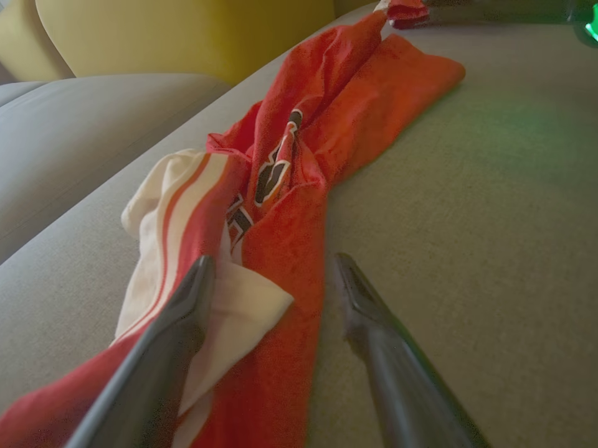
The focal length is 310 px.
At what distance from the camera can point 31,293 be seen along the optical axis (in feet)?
0.670

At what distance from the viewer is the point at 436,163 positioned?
0.204 metres

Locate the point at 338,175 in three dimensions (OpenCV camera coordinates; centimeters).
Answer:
(2.4, -3.0, 19.4)

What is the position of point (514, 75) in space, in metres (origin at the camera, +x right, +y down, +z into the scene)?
(0.175, -0.121, 0.260)

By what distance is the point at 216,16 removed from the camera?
0.582m

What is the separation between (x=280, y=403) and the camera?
4.29 inches

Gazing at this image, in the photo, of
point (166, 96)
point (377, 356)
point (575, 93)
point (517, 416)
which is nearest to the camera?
point (377, 356)

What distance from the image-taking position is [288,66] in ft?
0.838

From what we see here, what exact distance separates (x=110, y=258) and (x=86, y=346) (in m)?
0.068

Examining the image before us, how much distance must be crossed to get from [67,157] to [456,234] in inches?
21.77

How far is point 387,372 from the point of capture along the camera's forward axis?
6.7 centimetres

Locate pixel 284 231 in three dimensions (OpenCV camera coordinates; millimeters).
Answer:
(-7, 3, 147)

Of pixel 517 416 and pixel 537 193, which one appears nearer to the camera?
pixel 517 416

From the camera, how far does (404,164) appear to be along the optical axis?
208 mm

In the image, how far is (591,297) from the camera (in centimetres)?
14.0

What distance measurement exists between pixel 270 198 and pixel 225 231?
3.3 centimetres

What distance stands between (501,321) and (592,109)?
191 millimetres

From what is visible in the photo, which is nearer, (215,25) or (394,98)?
(394,98)

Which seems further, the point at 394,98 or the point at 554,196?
the point at 394,98

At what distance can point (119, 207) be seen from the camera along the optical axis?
0.843 ft

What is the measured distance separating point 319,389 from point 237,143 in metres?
0.186

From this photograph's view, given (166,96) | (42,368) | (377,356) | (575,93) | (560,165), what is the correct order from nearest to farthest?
(377,356), (42,368), (560,165), (575,93), (166,96)

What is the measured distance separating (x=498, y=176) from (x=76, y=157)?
550 millimetres
